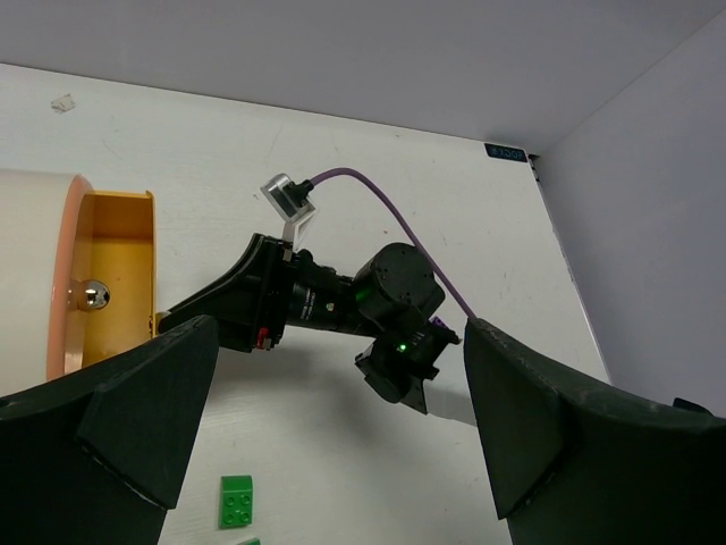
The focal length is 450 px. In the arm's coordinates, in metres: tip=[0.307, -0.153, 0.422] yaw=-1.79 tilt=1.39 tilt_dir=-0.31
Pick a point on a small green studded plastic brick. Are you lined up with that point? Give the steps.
Small green studded plastic brick: at (235, 496)
Where the gripper would land if lowered vertically: (188, 449)
Gap right in the picture ≈ 0.053 m
Gap up in the picture ≈ -0.045 m
Picture right, in the arm's axes = (cos(yaw), sin(yaw)) = (cos(-1.79), sin(-1.79)) = (-0.217, -0.976)
Picture up, in the arm's axes = (-sin(yaw), cos(yaw)) = (0.976, -0.217)
Move = gap right * picture right + gap up * picture up = 0.053 * (-0.217, -0.976) + (-0.045) * (0.976, -0.217) = (-0.055, -0.042) m
Target = tip + move = (0.307, -0.153) + (-0.055, -0.042) = (0.252, -0.195) m
Distance to move = sqrt((-0.055)^2 + (-0.042)^2) = 0.069 m
Lined up (within 0.02 m)? 0.069 >= 0.02, so no
